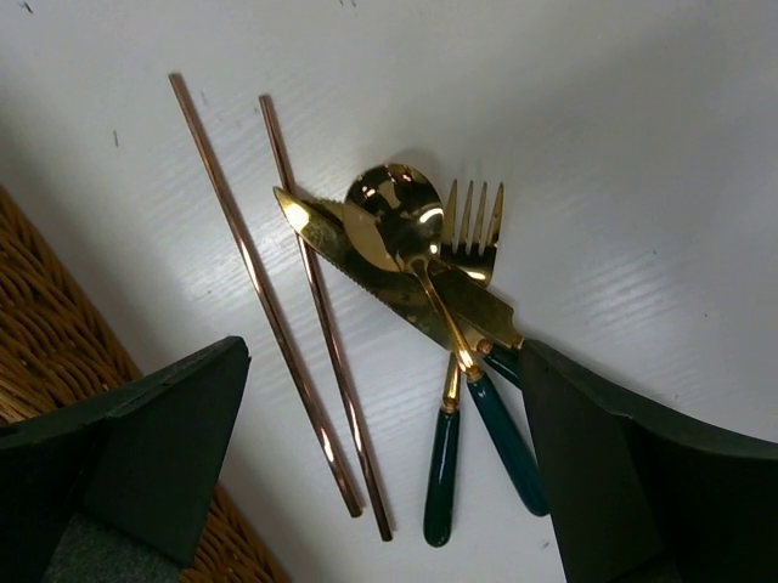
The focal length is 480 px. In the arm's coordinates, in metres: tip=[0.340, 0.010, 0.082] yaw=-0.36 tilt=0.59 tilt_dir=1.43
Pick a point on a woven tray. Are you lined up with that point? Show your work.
Woven tray: pixel (63, 357)
Where the gripper would land: (407, 291)
Offset right in the picture ≈ -0.150 m
Offset up in the picture ≈ -0.029 m
Picture right, in the arm's axes = (cos(yaw), sin(yaw)) = (cos(-0.36), sin(-0.36)) = (0.936, -0.352)
Picture up, in the arm's axes = (-sin(yaw), cos(yaw)) = (0.352, 0.936)
Move = offset right × picture right + offset up × picture up = -0.150 × (0.936, -0.352) + (-0.029) × (0.352, 0.936) = (-0.151, 0.026) m
Target = tip + move = (0.340, 0.010) + (-0.151, 0.026) = (0.189, 0.036) m
Distance to move = √((-0.151)² + 0.026²) = 0.153 m
Lined up (within 0.02 m)? 0.153 ≥ 0.02, so no
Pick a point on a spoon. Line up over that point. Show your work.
Spoon: pixel (393, 209)
Where the gripper would land: (407, 291)
Offset right in the picture ≈ -0.002 m
Offset up in the picture ≈ 0.039 m
Picture right, in the arm's axes = (cos(yaw), sin(yaw)) = (cos(-0.36), sin(-0.36)) = (0.936, -0.352)
Picture up, in the arm's axes = (-sin(yaw), cos(yaw)) = (0.352, 0.936)
Move = offset right × picture right + offset up × picture up = -0.002 × (0.936, -0.352) + 0.039 × (0.352, 0.936) = (0.012, 0.037) m
Target = tip + move = (0.340, 0.010) + (0.012, 0.037) = (0.352, 0.047) m
Distance to move = √(0.012² + 0.037²) = 0.039 m
Lined up already (within 0.02 m)? 0.039 ≥ 0.02, so no
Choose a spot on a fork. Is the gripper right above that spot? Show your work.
Fork: pixel (474, 255)
Where the gripper would land: (407, 291)
Offset right in the picture ≈ 0.028 m
Offset up in the picture ≈ 0.016 m
Picture right, in the arm's axes = (cos(yaw), sin(yaw)) = (cos(-0.36), sin(-0.36)) = (0.936, -0.352)
Picture up, in the arm's axes = (-sin(yaw), cos(yaw)) = (0.352, 0.936)
Move = offset right × picture right + offset up × picture up = 0.028 × (0.936, -0.352) + 0.016 × (0.352, 0.936) = (0.032, 0.005) m
Target = tip + move = (0.340, 0.010) + (0.032, 0.005) = (0.372, 0.015) m
Distance to move = √(0.032² + 0.005²) = 0.032 m
Lined up (within 0.02 m)? 0.032 ≥ 0.02, so no
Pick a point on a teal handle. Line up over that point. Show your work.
Teal handle: pixel (439, 509)
Where the gripper would land: (407, 291)
Offset right in the picture ≈ 0.017 m
Offset up in the picture ≈ -0.115 m
Picture right, in the arm's axes = (cos(yaw), sin(yaw)) = (cos(-0.36), sin(-0.36)) = (0.936, -0.352)
Picture up, in the arm's axes = (-sin(yaw), cos(yaw)) = (0.352, 0.936)
Move = offset right × picture right + offset up × picture up = 0.017 × (0.936, -0.352) + (-0.115) × (0.352, 0.936) = (-0.025, -0.114) m
Target = tip + move = (0.340, 0.010) + (-0.025, -0.114) = (0.315, -0.104) m
Distance to move = √((-0.025)² + (-0.114)²) = 0.117 m
Lined up already (within 0.02 m)? 0.117 ≥ 0.02, so no
